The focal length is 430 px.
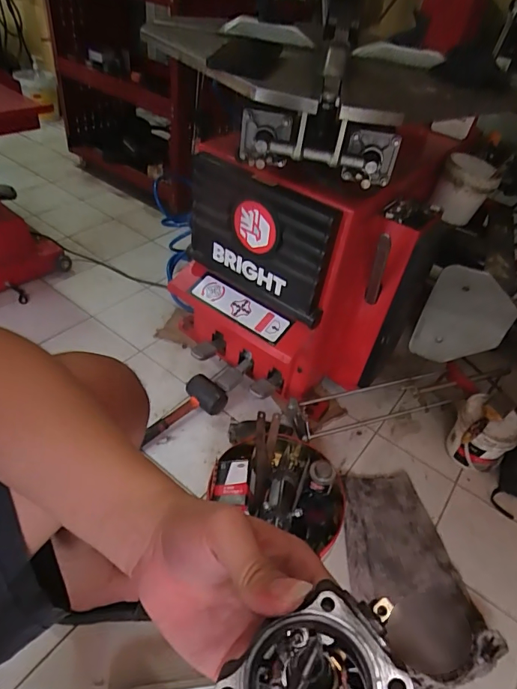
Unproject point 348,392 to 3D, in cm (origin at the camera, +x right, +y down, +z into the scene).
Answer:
(20.7, 11.0, 100.3)

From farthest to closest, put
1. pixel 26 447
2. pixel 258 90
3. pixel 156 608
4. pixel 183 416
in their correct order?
pixel 183 416 → pixel 258 90 → pixel 26 447 → pixel 156 608

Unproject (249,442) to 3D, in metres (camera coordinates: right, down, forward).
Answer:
(-0.019, 0.205, 0.903)

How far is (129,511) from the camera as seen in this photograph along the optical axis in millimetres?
266

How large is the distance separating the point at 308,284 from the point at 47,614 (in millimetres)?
615

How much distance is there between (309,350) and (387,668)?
78.0 cm

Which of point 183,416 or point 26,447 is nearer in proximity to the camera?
point 26,447

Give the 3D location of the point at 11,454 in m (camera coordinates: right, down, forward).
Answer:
(-0.168, 0.075, 0.296)

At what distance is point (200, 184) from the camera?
35.01 inches

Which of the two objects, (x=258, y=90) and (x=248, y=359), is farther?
(x=248, y=359)

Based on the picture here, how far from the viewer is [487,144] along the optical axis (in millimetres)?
1112

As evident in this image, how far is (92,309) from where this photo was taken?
124.3 centimetres

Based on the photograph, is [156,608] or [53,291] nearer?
[156,608]

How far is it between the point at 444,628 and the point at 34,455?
744 millimetres

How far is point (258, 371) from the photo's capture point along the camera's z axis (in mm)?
1051

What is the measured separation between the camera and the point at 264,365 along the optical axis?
102.3 centimetres

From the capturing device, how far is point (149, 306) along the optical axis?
1259 millimetres

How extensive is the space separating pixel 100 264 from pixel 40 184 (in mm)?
594

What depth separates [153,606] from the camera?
246mm

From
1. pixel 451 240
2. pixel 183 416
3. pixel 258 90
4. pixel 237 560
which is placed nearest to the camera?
pixel 237 560

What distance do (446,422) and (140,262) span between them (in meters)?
1.021

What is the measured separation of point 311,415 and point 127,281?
69.4 centimetres

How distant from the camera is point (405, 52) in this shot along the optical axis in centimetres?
74.9
